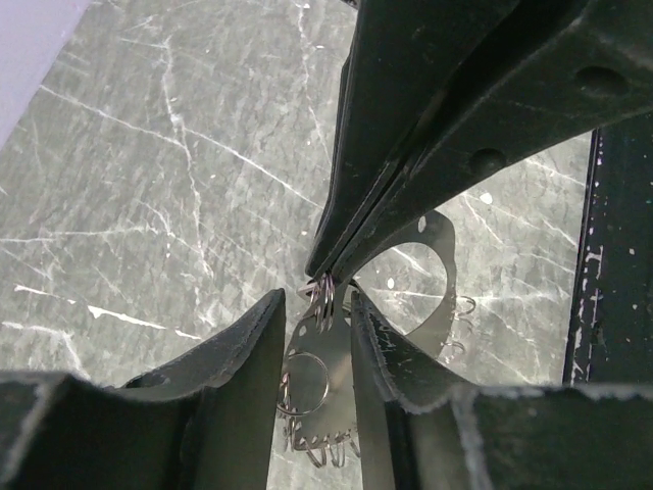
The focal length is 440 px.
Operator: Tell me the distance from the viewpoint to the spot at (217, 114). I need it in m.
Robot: about 0.499 m
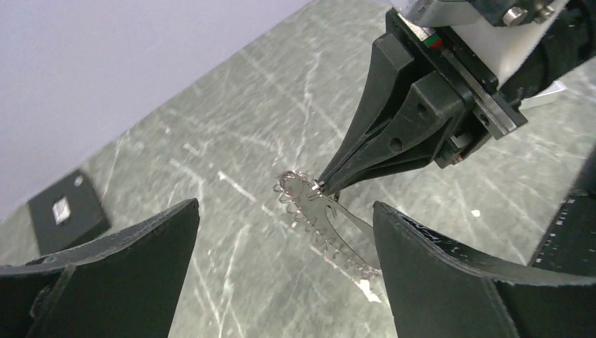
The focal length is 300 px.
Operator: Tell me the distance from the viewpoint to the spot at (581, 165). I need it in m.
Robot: about 0.406 m
